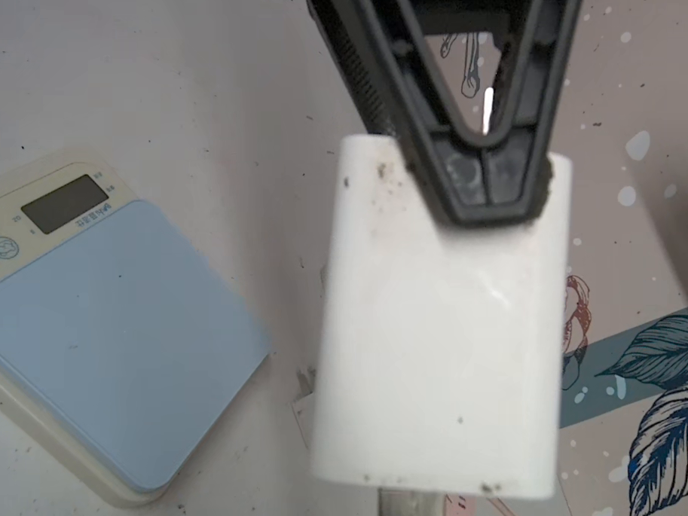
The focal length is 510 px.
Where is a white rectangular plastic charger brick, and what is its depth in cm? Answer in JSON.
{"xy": [438, 371], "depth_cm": 8.7}
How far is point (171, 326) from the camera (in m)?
0.304
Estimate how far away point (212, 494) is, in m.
0.319
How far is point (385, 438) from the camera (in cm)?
8.6
